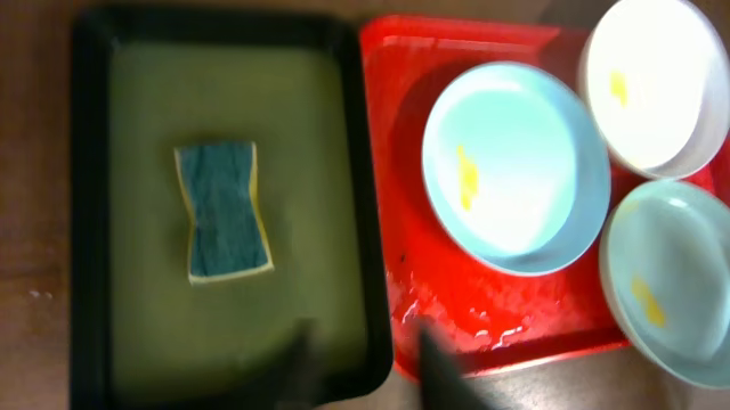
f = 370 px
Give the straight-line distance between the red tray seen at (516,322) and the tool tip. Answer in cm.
26.7 cm
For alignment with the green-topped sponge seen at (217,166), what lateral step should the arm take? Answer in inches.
left by 3.9 in
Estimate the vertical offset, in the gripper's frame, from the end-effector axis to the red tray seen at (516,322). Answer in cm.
down by 15.9 cm
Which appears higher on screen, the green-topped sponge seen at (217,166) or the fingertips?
the green-topped sponge seen at (217,166)
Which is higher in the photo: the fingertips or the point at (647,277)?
the point at (647,277)
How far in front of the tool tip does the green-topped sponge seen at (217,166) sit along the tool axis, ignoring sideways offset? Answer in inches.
6.5 in
